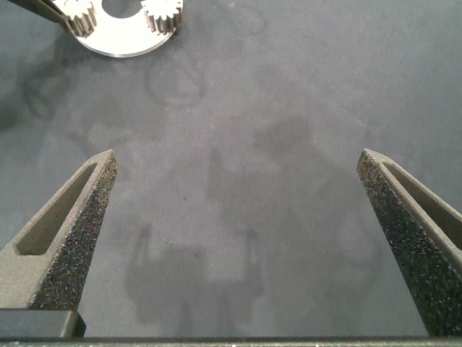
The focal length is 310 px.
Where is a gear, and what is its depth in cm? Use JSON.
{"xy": [168, 22], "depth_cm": 34.0}
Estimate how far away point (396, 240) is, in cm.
9.9
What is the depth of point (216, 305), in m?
0.30
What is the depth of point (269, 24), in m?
0.37
